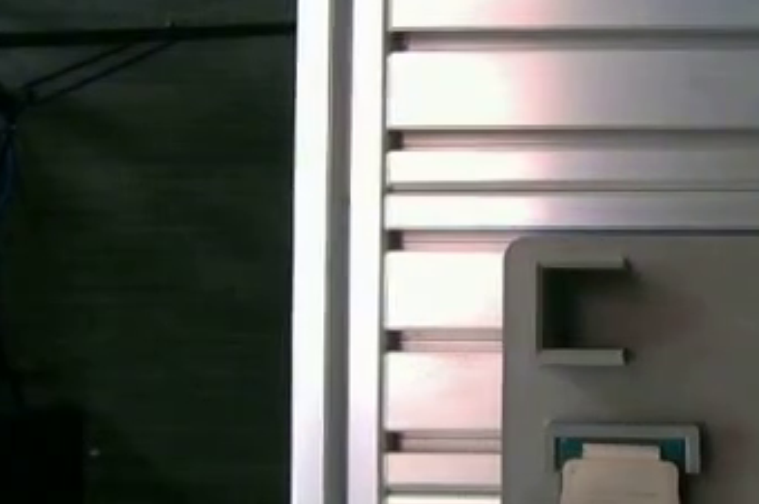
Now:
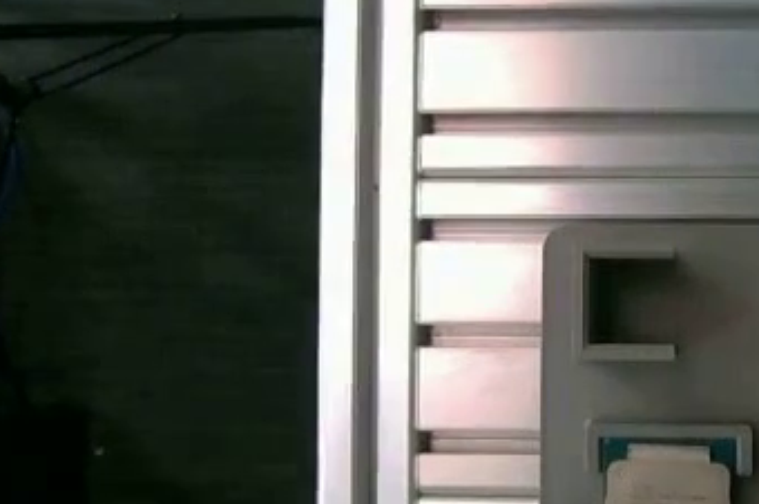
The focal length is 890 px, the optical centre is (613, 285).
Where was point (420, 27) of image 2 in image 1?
[389, 48]
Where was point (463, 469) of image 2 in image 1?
[430, 467]
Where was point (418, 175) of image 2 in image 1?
[386, 188]
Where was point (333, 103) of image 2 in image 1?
[306, 120]
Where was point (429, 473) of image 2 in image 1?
[398, 472]
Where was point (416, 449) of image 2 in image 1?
[385, 449]
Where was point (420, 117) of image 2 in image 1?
[389, 133]
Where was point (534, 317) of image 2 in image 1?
[496, 323]
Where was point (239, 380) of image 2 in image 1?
[232, 381]
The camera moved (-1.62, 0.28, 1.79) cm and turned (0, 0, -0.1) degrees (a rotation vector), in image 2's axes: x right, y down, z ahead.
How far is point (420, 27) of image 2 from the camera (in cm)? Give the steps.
Same point in image 1: (389, 48)
Lens distortion: small
Corrected for the turn = (389, 48) rotated by (0, 0, 0.1) degrees = (389, 48)
Parallax in x = 389 - 420 = -31 px
Pixels from centre = 389 - 613 = -224 px
Depth = (focal length * move right - pixels from centre * move ahead) / parallax = (890 * (-1.62) - (-224) * 1.79) / (-31) = (-1441.8 - (-400.96)) / (-31) = -1040.84 / (-31) = 33.6 cm
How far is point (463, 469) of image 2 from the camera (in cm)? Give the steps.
Same point in image 1: (430, 467)
Lens distortion: small
Corrected for the turn = (430, 467) rotated by (0, 0, 0.1) degrees = (430, 467)
Parallax in x = 430 - 463 = -33 px
Pixels from centre = 430 - 613 = -183 px
Depth = (focal length * move right - pixels from centre * move ahead) / parallax = (890 * (-1.62) - (-183) * 1.79) / (-33) = (-1441.8 - (-327.57)) / (-33) = -1114.23 / (-33) = 33.8 cm
